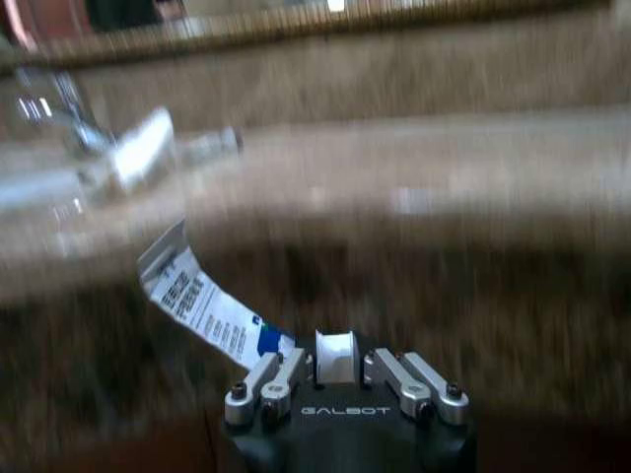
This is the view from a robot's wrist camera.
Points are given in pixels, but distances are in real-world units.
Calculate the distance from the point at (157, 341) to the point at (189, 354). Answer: Straight line: 3.8 centimeters.
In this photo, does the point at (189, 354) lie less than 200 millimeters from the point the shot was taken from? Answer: No
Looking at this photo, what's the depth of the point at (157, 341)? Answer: The depth is 36.7 centimeters.
